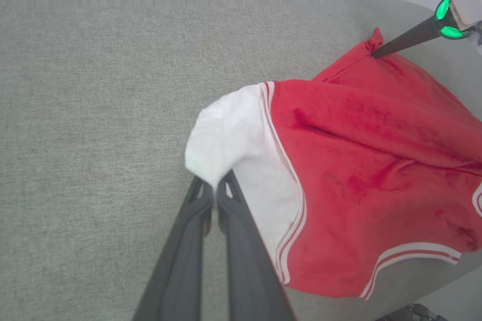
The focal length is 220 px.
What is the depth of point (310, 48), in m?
0.265
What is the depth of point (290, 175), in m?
0.186
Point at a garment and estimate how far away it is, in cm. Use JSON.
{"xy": [370, 165], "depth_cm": 21.5}
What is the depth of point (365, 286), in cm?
17.4
